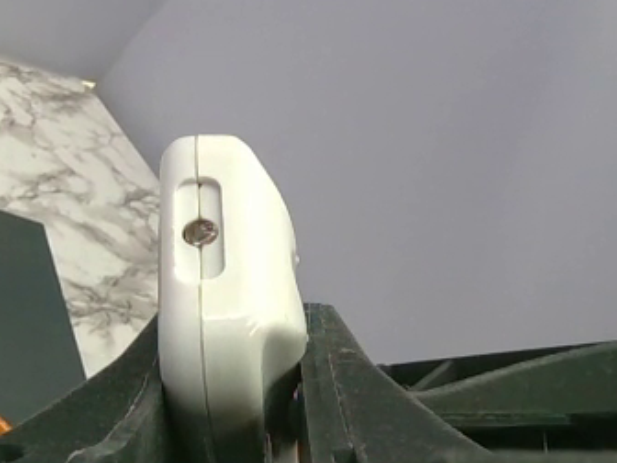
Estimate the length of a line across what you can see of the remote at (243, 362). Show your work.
Actual size: about 2.0 cm
Edges: (160, 362), (298, 362)
Apparent size = 298 - 160 = 138 px
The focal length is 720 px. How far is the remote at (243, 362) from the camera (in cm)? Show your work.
Distance = focal length * actual size / apparent size = 720 * 2.0 / 138 = 10.4 cm
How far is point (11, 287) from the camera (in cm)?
55.7
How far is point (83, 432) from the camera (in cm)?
8.3
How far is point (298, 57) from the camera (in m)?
0.947
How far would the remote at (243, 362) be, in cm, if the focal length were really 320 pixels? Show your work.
Distance = focal length * actual size / apparent size = 320 * 2.0 / 138 = 4.6 cm
